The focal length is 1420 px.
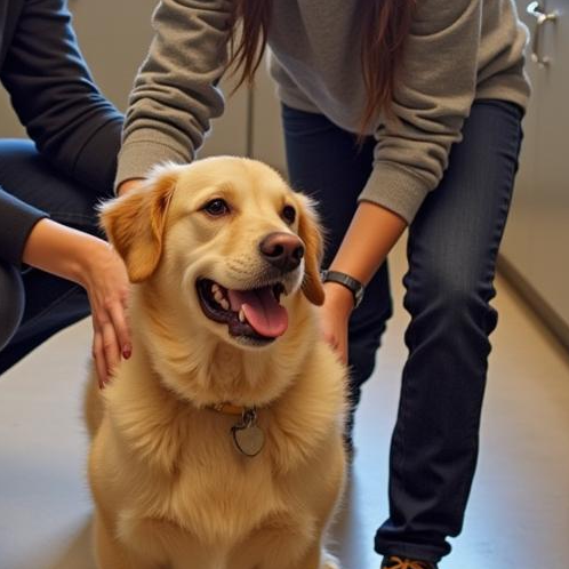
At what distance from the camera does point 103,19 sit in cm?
434

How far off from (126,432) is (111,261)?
22cm

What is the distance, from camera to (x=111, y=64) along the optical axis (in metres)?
4.39

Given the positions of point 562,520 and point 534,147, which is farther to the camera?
point 534,147

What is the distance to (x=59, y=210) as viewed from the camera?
206 cm

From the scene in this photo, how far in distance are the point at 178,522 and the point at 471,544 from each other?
73 cm

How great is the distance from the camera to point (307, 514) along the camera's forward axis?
5.04 ft

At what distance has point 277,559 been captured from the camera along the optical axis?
1540mm

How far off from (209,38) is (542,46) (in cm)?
145

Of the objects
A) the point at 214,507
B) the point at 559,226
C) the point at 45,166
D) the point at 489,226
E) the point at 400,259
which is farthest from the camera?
the point at 400,259

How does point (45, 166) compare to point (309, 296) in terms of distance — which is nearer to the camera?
point (309, 296)

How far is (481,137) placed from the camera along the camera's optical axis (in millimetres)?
1835

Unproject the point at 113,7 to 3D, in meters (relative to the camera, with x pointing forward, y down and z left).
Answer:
(4.33, -0.86, 0.53)

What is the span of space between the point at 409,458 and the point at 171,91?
55cm

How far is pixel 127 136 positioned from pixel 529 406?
1.24m

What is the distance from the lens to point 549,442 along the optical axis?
255cm

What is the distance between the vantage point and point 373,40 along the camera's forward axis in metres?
1.78

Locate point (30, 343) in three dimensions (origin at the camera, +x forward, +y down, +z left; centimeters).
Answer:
(210, 9, 38)

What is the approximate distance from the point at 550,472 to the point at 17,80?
1.09m

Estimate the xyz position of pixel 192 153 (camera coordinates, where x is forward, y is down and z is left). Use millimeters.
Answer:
(1810, -168, 118)

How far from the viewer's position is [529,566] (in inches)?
80.8

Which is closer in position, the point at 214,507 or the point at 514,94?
the point at 214,507

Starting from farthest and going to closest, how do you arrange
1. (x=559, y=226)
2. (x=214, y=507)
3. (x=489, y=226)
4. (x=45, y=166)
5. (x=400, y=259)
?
(x=400, y=259) > (x=559, y=226) > (x=45, y=166) > (x=489, y=226) > (x=214, y=507)
